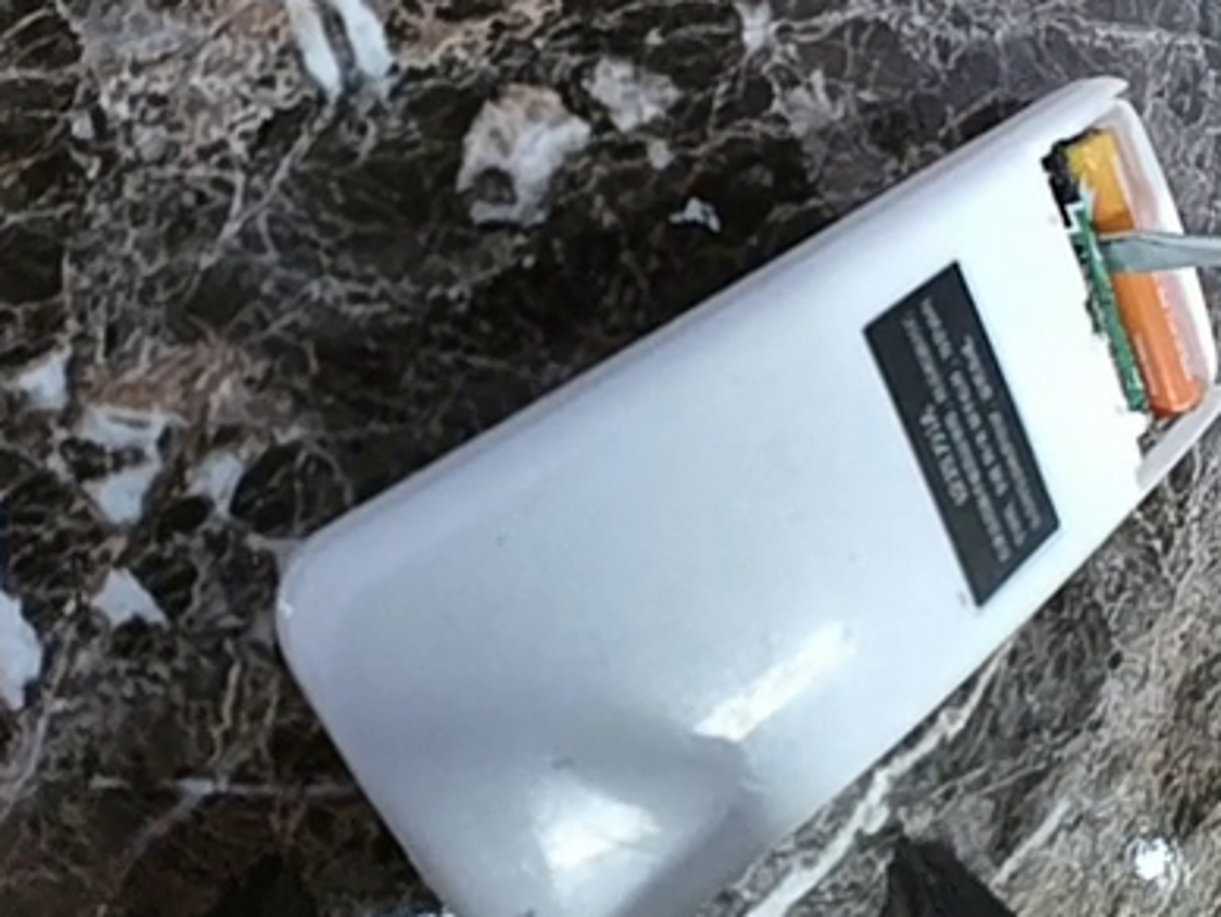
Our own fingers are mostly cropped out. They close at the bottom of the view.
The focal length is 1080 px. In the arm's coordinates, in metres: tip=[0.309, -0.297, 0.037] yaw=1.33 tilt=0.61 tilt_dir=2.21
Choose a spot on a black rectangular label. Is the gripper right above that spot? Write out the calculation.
Black rectangular label: pixel (930, 343)
Spot straight below the gripper: (581, 880)
Error right in the picture ~ 0.043 m
Error up in the picture ~ 0.053 m
Picture right, in the arm's axes = (cos(yaw), sin(yaw)) = (cos(1.33), sin(1.33)) = (0.238, 0.971)
Picture up, in the arm's axes = (-sin(yaw), cos(yaw)) = (-0.971, 0.238)
Move = error right * picture right + error up * picture up = 0.043 * (0.238, 0.971) + 0.053 * (-0.971, 0.238) = (-0.041, 0.054) m
Goal = tip + move = (0.309, -0.297) + (-0.041, 0.054) = (0.268, -0.243) m
Distance to move = sqrt((-0.041)**2 + 0.054**2) = 0.068 m
Lined up (within 0.02 m)? 0.068 >= 0.02, so no
